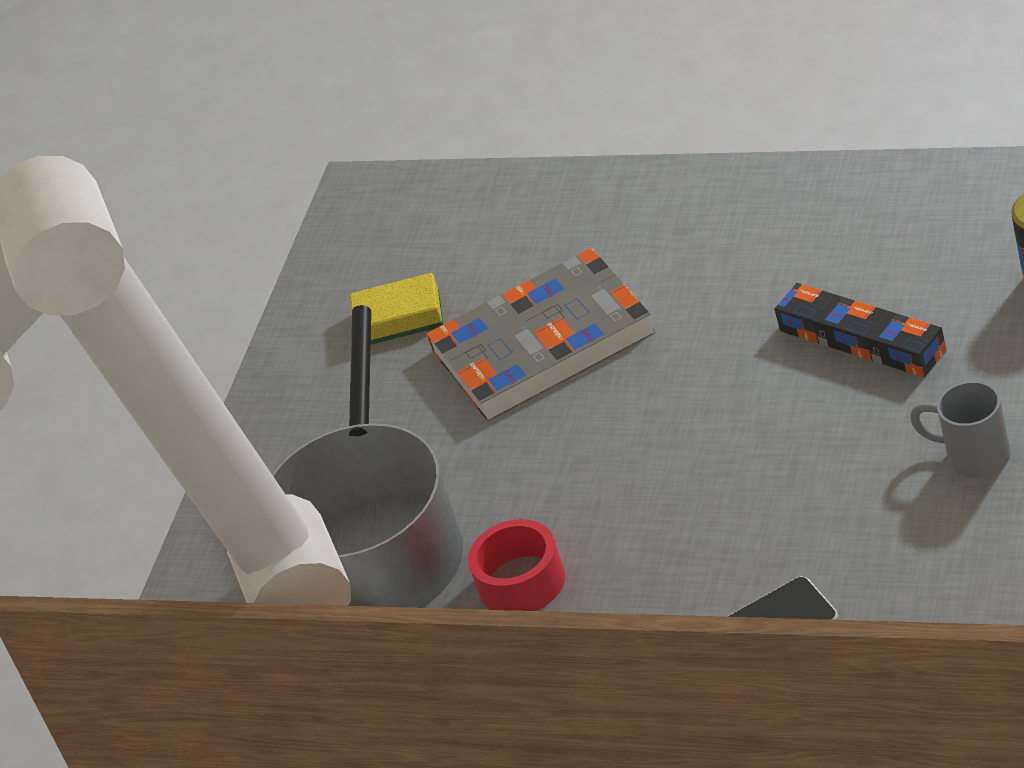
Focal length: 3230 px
The mug seen at [969, 428] sits 3.4m from the camera.
The z-distance from the camera to the pot seen at [378, 498] is 3.6m.
distance from the box seen at [861, 329] to the pot seen at [378, 498] is roughly 0.6m
Of the two, the spot at [760, 95] and the box seen at [861, 329], the one nearest the camera is the box seen at [861, 329].
Comparing the spot at [7, 340] and the spot at [633, 486], the more distant object is the spot at [633, 486].
